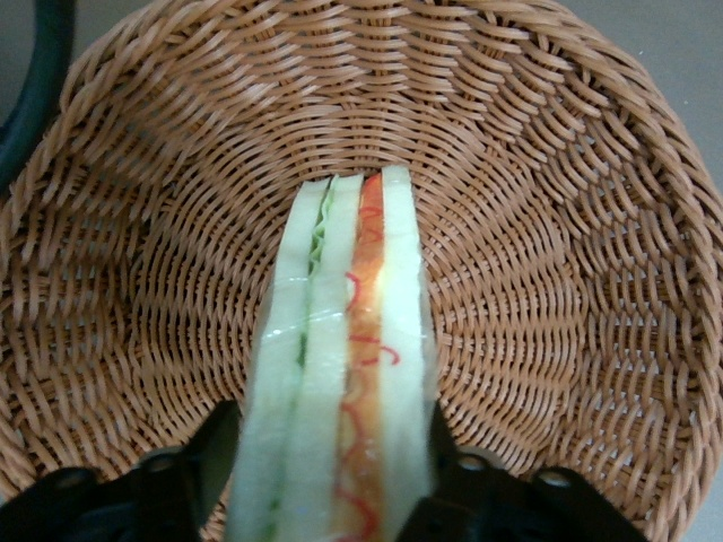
The real-world distance between pixel (48, 143) and pixel (29, 264) is approximately 0.047 meters.
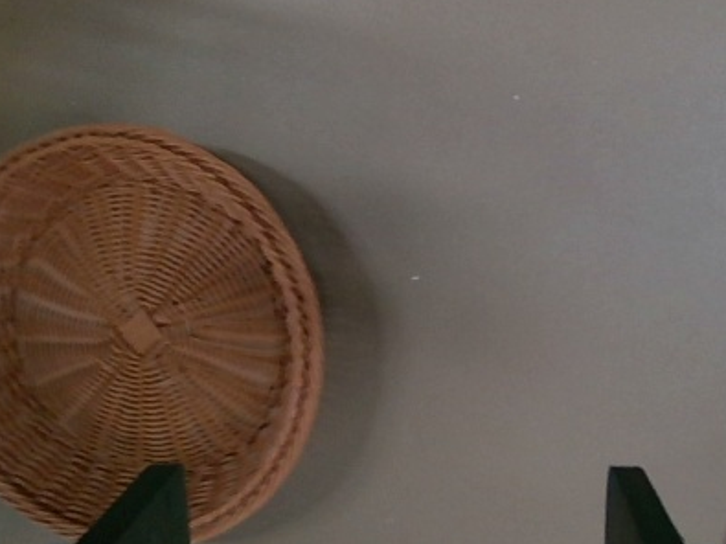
The real-world distance between pixel (234, 102) and pixel (721, 453) is approximately 0.417 meters.
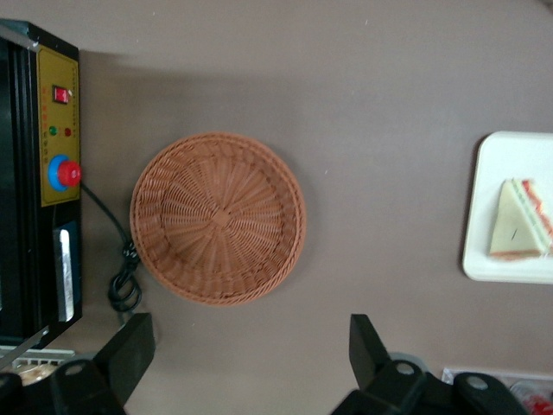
The real-world distance between pixel (305, 252) and pixel (343, 367) is approximately 0.245 meters.
